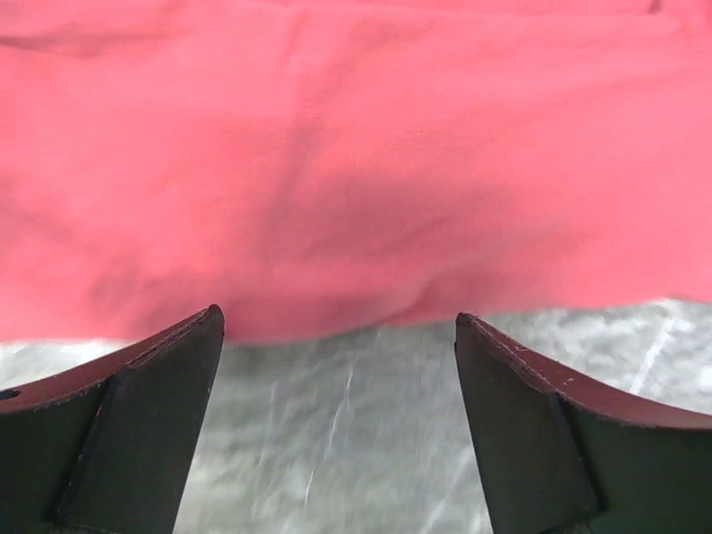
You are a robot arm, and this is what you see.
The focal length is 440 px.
whats the distance gripper tips -> the pink cloth at <319, 167>
(A) 9 millimeters (B) 17 millimeters (C) 63 millimeters (D) 32 millimeters
-> (C)
